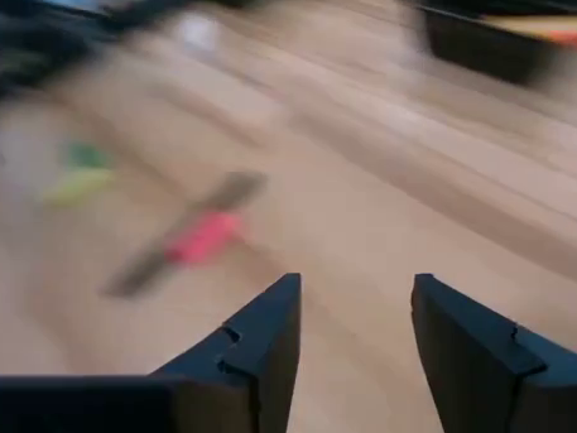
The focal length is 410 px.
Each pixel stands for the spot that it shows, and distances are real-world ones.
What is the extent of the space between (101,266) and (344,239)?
0.185m

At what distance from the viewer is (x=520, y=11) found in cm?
40.5

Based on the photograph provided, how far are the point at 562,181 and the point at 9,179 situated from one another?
490mm

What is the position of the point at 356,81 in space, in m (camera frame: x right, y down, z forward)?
(0.070, -0.138, 0.414)

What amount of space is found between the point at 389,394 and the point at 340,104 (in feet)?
0.890

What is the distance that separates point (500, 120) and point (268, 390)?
351mm

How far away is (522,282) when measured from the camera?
0.813 ft

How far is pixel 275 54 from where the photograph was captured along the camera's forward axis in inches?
18.76

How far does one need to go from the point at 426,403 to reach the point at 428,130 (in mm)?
228

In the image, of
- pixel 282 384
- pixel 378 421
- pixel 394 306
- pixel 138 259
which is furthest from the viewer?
pixel 138 259

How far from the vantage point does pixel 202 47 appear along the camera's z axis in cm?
51.8

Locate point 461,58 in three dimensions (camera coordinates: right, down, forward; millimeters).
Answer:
(169, -155, 388)

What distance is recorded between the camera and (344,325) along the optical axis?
253 mm

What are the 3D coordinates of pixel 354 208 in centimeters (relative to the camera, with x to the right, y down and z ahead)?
(5.1, -0.6, 31.1)

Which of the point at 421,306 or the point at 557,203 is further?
the point at 557,203

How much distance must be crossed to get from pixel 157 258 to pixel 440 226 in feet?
0.691

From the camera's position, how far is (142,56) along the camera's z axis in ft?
1.743

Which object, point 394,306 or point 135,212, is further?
point 135,212

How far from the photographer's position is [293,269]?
287 mm

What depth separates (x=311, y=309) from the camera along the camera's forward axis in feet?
0.869

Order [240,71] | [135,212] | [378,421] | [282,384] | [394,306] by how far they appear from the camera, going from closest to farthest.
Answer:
[282,384] → [378,421] → [394,306] → [135,212] → [240,71]

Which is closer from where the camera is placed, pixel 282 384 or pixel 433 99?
pixel 282 384

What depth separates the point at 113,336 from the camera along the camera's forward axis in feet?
0.923
